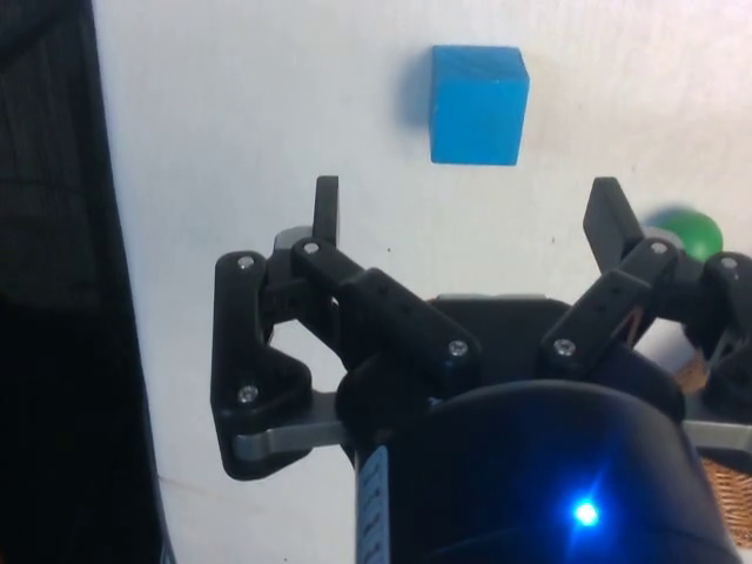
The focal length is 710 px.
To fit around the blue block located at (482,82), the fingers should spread 5.0 centimetres.
